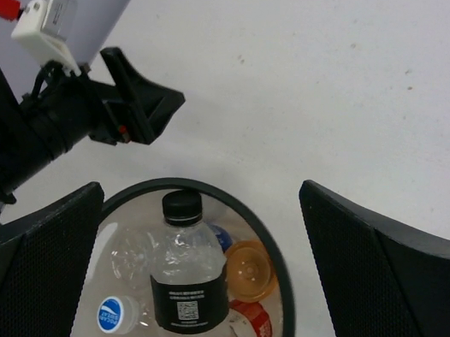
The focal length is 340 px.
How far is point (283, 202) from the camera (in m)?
0.48
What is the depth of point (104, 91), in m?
0.32
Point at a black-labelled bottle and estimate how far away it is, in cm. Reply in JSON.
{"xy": [189, 263], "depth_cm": 25.3}
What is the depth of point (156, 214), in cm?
29.9
